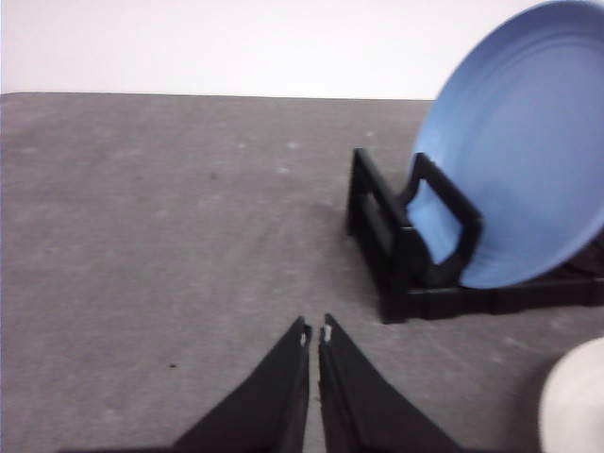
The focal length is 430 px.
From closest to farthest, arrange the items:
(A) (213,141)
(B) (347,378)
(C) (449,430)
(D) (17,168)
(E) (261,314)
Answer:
1. (B) (347,378)
2. (C) (449,430)
3. (E) (261,314)
4. (D) (17,168)
5. (A) (213,141)

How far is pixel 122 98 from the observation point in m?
0.67

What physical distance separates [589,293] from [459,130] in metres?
0.17

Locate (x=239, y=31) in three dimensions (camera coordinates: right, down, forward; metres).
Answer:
(-0.114, -0.296, 0.657)

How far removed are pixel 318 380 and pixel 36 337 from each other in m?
0.24

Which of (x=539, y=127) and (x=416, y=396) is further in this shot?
(x=539, y=127)

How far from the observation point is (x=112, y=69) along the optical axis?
2.204 feet

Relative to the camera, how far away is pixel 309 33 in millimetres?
665

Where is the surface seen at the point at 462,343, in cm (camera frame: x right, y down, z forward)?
(10.0, 7.9, 28.8)

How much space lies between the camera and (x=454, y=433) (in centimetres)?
23.3

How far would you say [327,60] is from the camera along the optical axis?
0.69 m

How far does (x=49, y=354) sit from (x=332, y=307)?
183mm

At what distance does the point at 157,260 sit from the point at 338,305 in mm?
151

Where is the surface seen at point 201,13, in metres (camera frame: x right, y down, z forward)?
(-0.167, -0.315, 0.640)

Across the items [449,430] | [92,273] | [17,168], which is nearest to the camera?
[449,430]

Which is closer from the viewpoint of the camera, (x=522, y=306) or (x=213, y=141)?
(x=522, y=306)

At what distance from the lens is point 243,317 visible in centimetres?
29.7

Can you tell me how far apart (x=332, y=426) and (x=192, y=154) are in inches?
18.40

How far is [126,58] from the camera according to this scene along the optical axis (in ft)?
2.18

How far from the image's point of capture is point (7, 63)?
2.149 feet

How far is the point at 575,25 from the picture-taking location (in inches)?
10.88

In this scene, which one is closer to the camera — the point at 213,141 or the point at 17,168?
the point at 17,168
